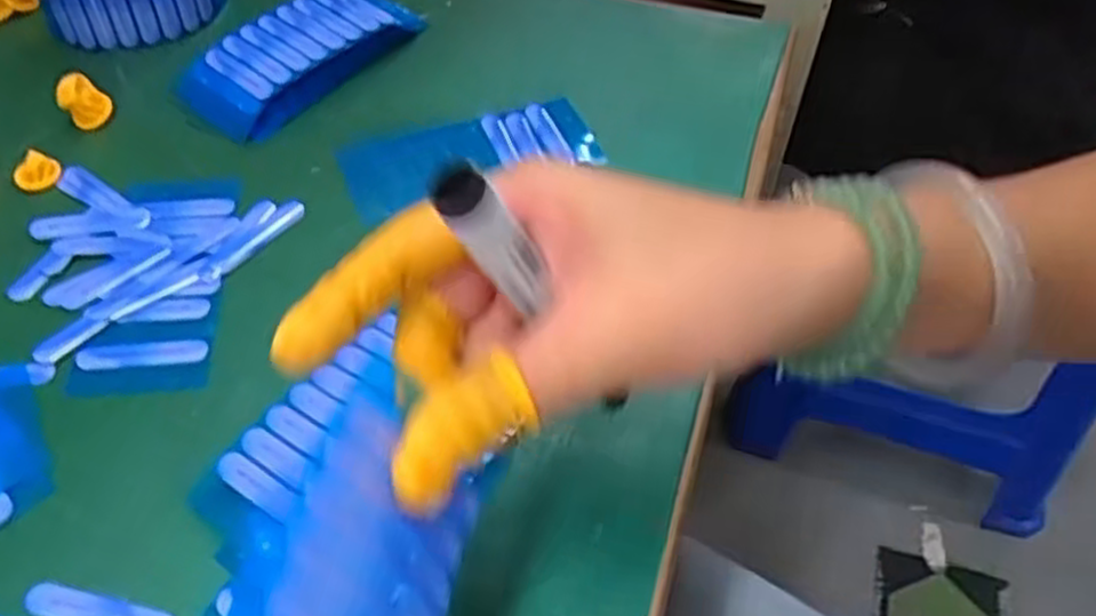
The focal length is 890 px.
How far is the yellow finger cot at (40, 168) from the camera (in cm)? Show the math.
Edges: (17, 164), (56, 184)
Real size ≈ 2.0 cm
Size in the image = sqrt((56 - 17)^2 + (184 - 164)^2) = 44 px
Distance from the camera = focal length * real size / size in the image = 890 * 2.0 / 44 = 40.5 cm
